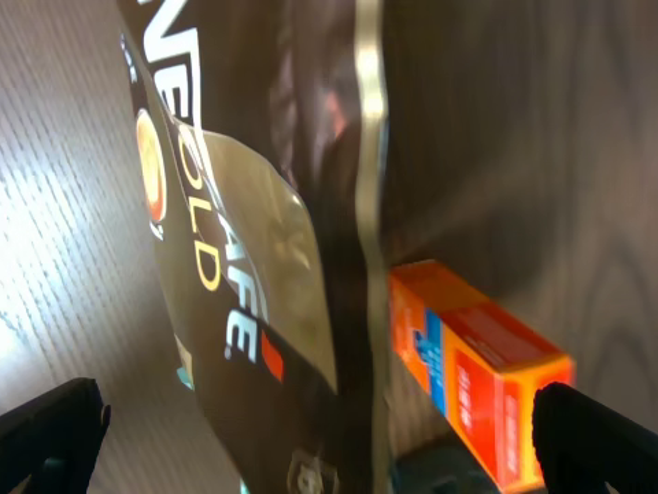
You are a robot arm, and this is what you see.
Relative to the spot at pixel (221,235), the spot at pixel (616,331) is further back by 24 cm.
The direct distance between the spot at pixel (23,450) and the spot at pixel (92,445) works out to 2 cm.
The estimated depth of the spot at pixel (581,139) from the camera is 34 cm.
